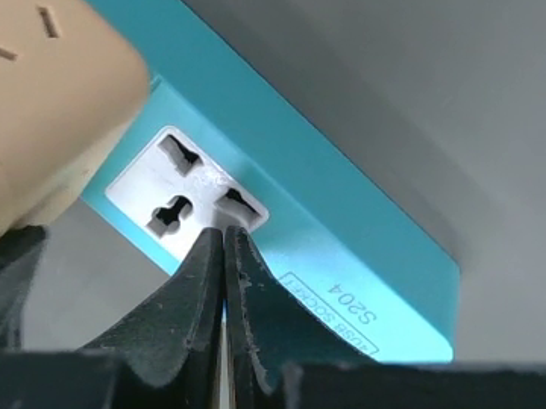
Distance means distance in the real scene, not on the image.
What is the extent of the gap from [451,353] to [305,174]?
0.057m

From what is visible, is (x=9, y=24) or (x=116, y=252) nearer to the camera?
(x=9, y=24)

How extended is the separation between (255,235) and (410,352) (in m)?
0.050

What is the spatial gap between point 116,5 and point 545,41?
0.322ft

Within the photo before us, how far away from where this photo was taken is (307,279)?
0.493 ft

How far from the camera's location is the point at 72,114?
0.104m

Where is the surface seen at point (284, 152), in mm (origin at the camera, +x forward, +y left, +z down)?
(144, -3, -13)

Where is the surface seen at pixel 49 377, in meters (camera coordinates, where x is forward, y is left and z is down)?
(0.033, 0.012, 0.010)

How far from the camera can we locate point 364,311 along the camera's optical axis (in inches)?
5.95

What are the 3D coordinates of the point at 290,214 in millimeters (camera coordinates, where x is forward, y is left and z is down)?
(140, -4, 2)

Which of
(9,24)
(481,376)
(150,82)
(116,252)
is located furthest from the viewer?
(116,252)

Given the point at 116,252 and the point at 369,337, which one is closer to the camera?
the point at 369,337

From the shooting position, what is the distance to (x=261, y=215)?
14.3cm

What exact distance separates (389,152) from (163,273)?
0.318 ft

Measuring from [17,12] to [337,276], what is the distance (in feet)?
0.302

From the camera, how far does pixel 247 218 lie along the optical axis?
0.143 m

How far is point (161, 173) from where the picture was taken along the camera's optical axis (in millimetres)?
144

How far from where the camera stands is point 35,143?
97 millimetres

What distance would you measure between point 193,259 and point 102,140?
1.17 inches

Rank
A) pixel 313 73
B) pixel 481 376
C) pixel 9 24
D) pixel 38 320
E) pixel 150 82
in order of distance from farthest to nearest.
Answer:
pixel 38 320 > pixel 313 73 > pixel 150 82 > pixel 9 24 > pixel 481 376

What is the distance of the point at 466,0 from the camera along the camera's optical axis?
0.134m

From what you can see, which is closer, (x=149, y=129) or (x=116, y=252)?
(x=149, y=129)

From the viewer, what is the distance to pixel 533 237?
0.165 metres
